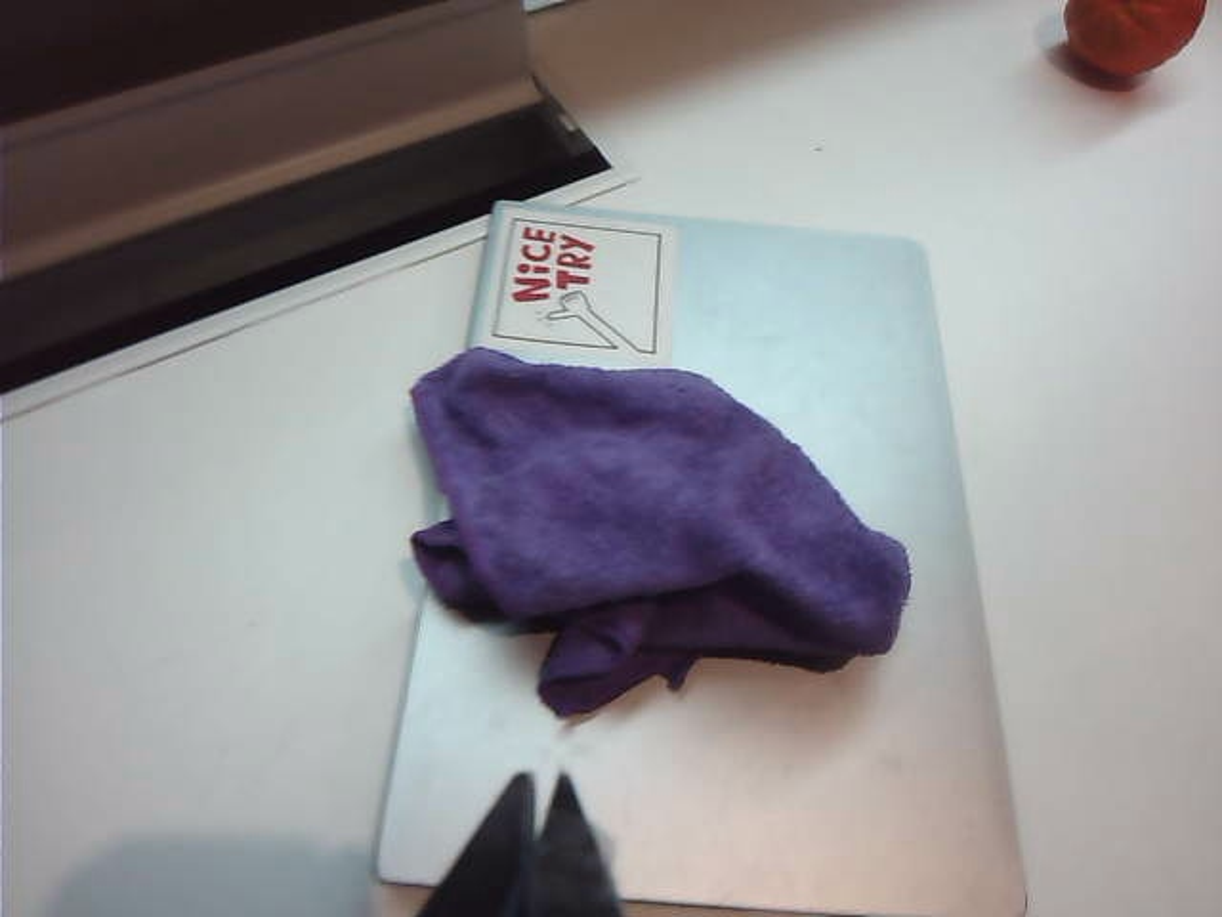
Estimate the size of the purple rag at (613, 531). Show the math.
Physical span: about 17.0 cm
Edges: (419, 531), (877, 531)
Span in the image = 877 - 419 = 458 px
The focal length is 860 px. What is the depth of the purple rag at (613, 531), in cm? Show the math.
Depth = focal length * physical span / span in the image = 860 * 17.0 / 458 = 31.9 cm
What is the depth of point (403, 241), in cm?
46.1
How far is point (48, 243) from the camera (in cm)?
44.5
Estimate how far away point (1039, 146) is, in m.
0.535
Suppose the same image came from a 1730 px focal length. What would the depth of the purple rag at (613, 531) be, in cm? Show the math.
Depth = focal length * physical span / span in the image = 1730 * 17.0 / 458 = 64.2 cm
